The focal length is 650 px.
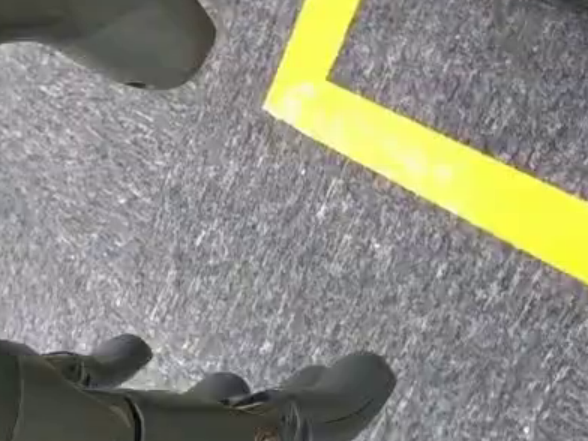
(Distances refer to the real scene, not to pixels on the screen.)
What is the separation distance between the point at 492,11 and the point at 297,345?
350 millimetres

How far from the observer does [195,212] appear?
0.697 meters

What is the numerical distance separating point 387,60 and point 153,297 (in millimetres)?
369

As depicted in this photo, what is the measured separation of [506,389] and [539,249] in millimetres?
120

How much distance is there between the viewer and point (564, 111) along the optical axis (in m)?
0.521

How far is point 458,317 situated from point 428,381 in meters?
0.066

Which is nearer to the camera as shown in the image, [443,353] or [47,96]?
[443,353]

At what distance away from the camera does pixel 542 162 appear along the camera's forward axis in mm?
532

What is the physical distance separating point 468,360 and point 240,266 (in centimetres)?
23.9

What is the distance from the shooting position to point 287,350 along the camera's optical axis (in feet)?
2.160

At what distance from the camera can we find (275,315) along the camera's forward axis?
66.1 centimetres

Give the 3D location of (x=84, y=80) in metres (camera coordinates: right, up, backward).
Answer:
(-0.257, 0.172, -0.772)

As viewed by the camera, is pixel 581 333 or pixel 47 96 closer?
pixel 581 333

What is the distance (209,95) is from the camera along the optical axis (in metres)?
0.678

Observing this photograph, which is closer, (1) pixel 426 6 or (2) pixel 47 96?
(1) pixel 426 6

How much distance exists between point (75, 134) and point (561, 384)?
1.929 feet

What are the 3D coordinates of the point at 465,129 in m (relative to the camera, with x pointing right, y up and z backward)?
(0.140, 0.075, -0.556)

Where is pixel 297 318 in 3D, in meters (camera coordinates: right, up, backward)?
(0.002, -0.097, -0.649)

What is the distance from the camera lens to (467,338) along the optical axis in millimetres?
572

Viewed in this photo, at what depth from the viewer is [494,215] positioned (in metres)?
0.552

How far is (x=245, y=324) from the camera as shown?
67.9 cm
